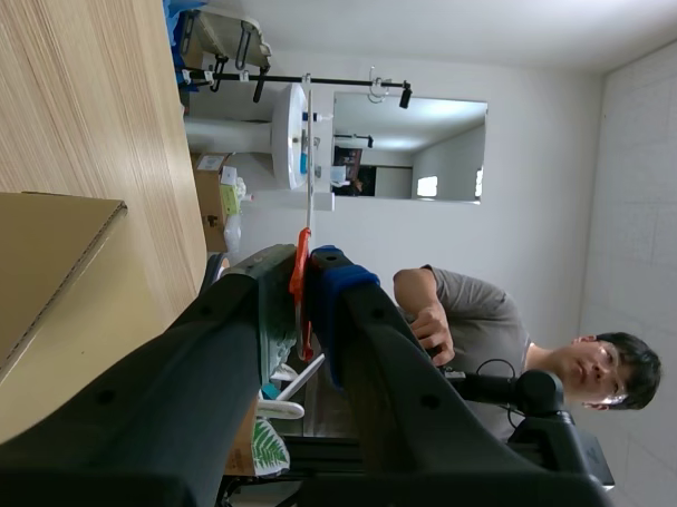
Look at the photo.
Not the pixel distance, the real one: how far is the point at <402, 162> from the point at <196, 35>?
4.4 feet
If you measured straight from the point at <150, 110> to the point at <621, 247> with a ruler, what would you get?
8.2 feet
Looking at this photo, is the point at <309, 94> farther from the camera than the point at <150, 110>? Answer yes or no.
Yes
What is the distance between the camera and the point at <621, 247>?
7.4 feet
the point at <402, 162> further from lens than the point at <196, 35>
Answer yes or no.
Yes
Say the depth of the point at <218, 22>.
6.1 feet
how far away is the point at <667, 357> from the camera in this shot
6.4 feet
